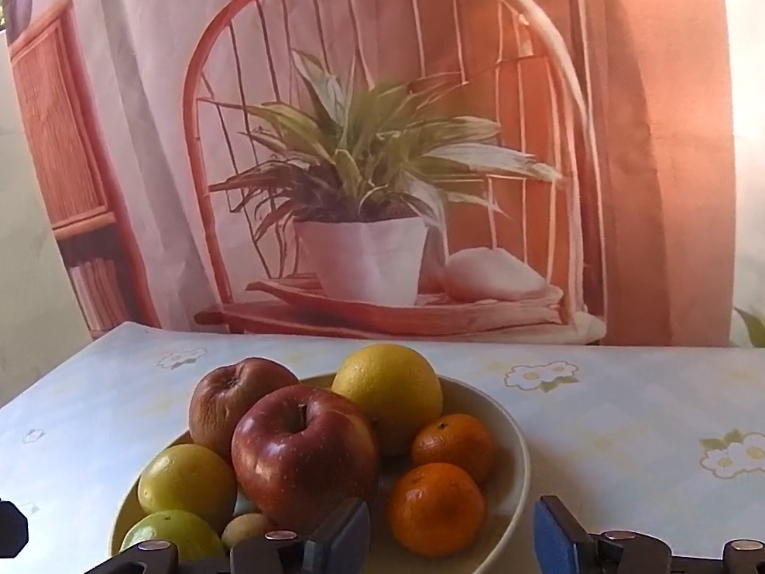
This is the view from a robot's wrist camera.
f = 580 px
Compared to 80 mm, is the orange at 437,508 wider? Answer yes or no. no
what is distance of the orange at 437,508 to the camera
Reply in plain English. The scene depth at the orange at 437,508 is 215 mm.
